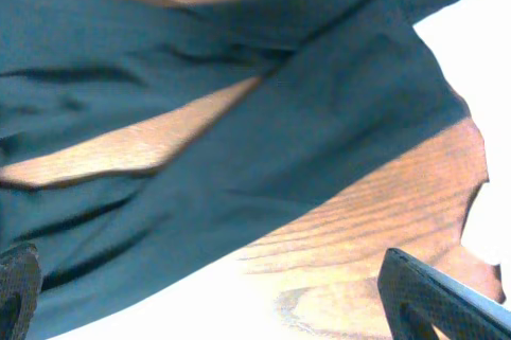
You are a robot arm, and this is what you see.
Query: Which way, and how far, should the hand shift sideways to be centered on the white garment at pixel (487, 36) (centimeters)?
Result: Right: 22.3cm
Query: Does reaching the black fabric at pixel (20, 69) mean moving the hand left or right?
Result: Left
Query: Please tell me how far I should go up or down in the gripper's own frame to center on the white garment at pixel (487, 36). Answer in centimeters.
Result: Up: 3.9cm
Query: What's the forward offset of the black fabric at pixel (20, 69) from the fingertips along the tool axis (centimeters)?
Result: 20.9cm
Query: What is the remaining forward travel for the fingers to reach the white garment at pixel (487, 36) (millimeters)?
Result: 218mm
